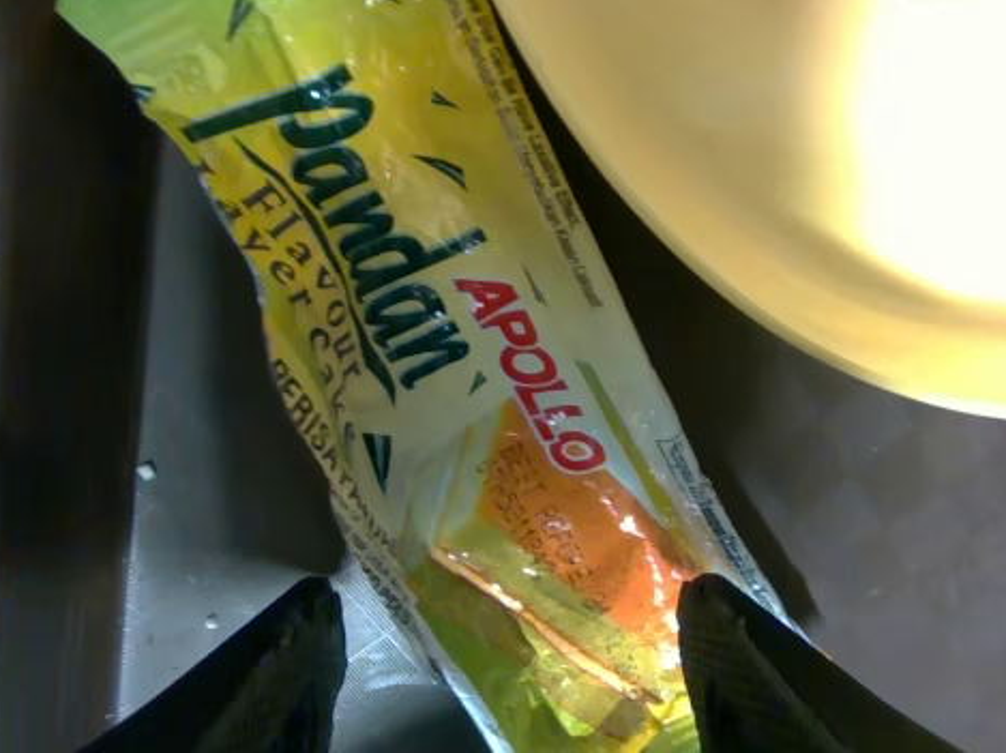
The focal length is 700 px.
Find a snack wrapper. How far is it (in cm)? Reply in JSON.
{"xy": [526, 507], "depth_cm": 9.9}
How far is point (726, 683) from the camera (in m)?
0.07
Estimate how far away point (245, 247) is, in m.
0.08
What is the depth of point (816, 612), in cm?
11.9
